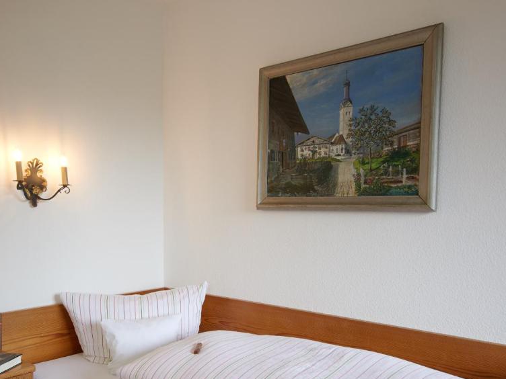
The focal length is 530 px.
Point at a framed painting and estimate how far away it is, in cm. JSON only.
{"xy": [352, 125], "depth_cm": 183.4}
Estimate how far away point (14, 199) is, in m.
1.976
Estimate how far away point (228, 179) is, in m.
2.239
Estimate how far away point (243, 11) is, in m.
2.156
